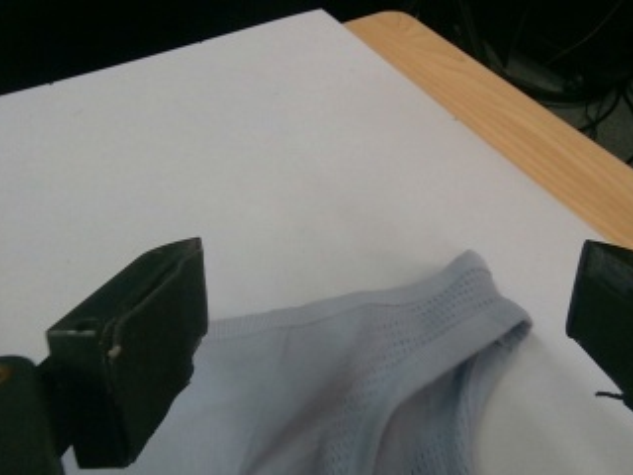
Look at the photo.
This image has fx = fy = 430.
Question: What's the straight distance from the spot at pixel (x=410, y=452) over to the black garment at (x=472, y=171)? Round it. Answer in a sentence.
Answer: I can't find the black garment in this picture.

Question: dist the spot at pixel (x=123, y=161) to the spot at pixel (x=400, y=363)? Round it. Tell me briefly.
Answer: approx 23 centimeters

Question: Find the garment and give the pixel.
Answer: (x=370, y=365)

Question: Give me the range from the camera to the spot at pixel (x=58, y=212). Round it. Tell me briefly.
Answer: About 27 centimeters from the camera.

